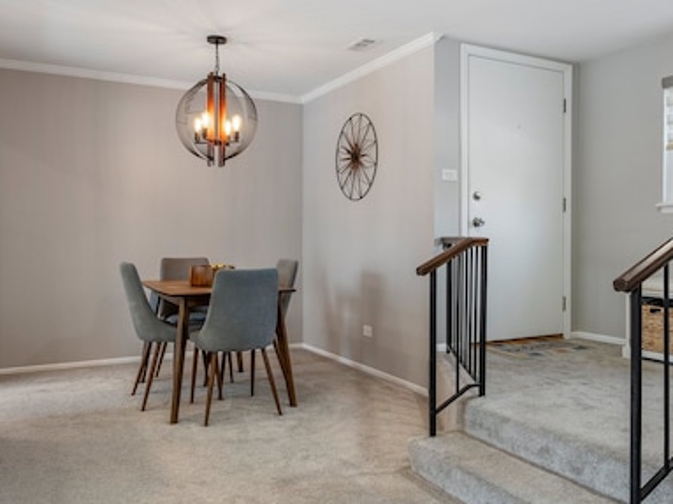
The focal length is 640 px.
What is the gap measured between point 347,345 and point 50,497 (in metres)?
2.97

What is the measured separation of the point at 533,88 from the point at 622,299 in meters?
1.67

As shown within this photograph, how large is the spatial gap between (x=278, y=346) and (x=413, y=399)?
3.14ft

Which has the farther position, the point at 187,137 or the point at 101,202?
the point at 101,202

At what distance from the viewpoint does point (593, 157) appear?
4.64 meters

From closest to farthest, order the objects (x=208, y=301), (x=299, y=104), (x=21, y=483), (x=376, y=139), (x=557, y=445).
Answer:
(x=557, y=445) < (x=21, y=483) < (x=208, y=301) < (x=376, y=139) < (x=299, y=104)

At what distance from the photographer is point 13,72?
202 inches

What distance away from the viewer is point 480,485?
8.02 feet

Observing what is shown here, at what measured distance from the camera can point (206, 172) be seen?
227 inches

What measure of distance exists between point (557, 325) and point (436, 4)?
255 cm

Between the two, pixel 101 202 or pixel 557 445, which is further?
pixel 101 202

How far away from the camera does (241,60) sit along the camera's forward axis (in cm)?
491

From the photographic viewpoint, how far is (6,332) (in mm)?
5180

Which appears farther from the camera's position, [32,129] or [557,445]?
[32,129]

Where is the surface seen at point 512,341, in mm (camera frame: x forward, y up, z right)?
(4557, -655, 1290)

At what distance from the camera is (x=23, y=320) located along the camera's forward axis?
17.1ft

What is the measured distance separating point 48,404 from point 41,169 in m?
2.01

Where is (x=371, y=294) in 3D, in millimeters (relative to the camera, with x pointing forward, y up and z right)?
(5003, -332, 286)

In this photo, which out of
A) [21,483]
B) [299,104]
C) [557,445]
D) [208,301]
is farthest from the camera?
[299,104]

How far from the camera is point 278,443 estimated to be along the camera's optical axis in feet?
11.0

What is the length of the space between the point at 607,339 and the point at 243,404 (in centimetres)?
263

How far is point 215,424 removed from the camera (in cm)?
370

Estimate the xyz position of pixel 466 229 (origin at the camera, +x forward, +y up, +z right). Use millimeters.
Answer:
(4314, 157, 901)
